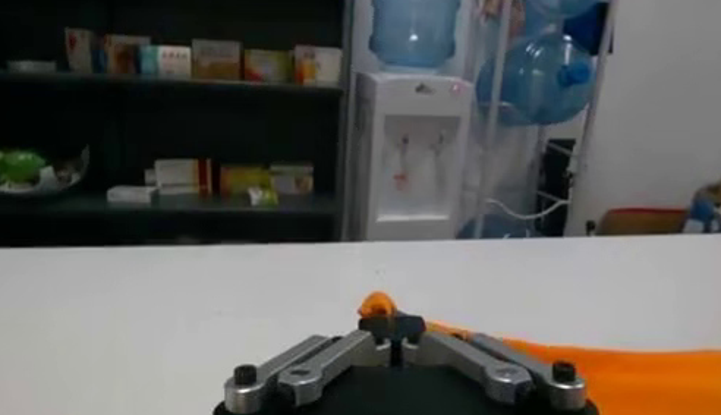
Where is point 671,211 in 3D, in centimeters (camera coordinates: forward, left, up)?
(208.7, -137.3, -1.9)

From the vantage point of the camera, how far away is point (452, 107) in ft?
4.62

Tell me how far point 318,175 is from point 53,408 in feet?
5.06

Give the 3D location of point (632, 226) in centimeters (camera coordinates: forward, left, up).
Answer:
(205.0, -117.4, -8.2)

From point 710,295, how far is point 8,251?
1.990 feet

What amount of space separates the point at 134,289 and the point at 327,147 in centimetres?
141.4

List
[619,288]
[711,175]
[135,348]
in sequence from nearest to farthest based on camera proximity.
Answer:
[135,348] < [619,288] < [711,175]

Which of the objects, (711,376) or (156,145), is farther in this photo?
(156,145)

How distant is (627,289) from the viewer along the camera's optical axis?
0.41 meters

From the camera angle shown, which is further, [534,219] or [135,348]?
[534,219]

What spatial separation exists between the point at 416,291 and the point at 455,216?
3.908 feet

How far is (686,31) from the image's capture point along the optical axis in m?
1.86

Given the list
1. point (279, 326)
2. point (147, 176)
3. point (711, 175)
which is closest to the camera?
point (279, 326)

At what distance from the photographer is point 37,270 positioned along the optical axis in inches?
15.24

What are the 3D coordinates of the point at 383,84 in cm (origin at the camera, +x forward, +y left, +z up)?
(134.4, -6.4, 34.3)

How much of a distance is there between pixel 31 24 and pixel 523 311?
1.75 m

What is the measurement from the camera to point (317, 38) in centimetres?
164.8

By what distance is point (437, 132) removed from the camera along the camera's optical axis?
1.44 metres

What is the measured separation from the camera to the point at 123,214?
1.44 m

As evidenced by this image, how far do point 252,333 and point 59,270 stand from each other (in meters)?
0.19

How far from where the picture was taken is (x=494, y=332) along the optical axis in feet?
1.11

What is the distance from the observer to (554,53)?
57.18 inches

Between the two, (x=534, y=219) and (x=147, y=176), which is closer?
(x=147, y=176)
